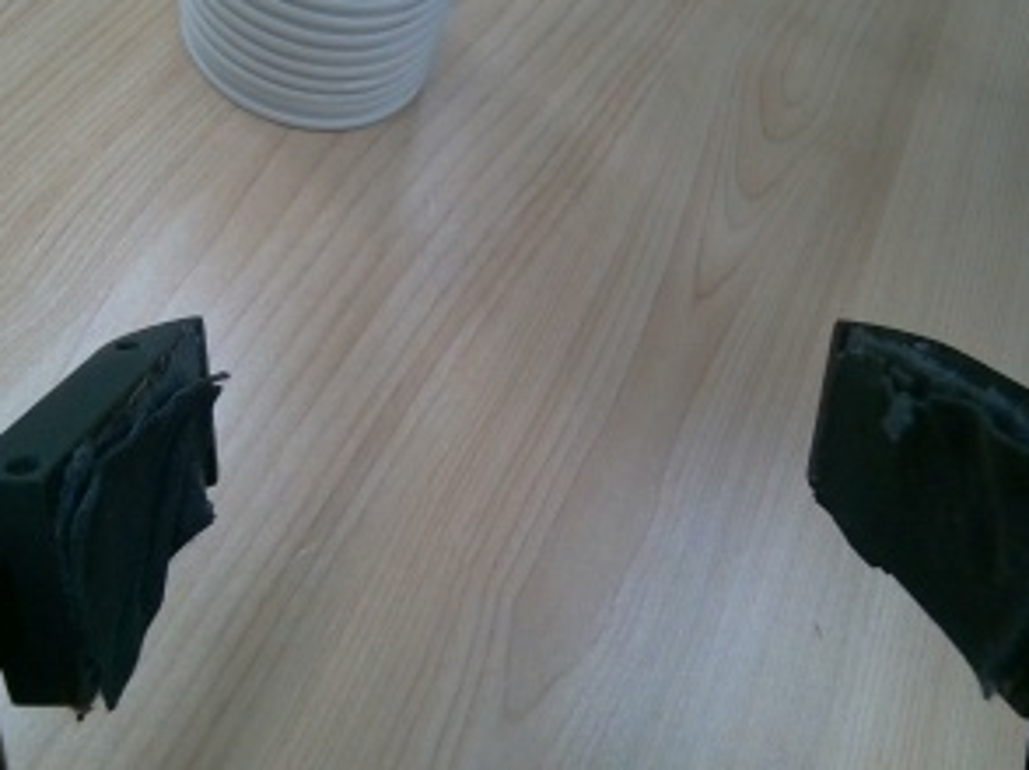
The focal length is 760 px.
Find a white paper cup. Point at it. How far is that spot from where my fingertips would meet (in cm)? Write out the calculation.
Where the fingertips would meet: pixel (505, 363), depth ≈ 11.2 cm
White paper cup: pixel (316, 8), depth ≈ 17.5 cm
Forward = object depth - fingertip depth = 17.5 - 11.2 = 6.3 cm
Right of the fingertips ≈ -3.8 cm
Down from the fingertips ≈ -8.1 cm
Distance = √(forward² + right² + down²) = √(6.3² + (-3.8)² + (-8.1)²) = 10.9 cm
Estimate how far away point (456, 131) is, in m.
0.224
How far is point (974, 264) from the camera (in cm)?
26.0
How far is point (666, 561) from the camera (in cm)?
18.8
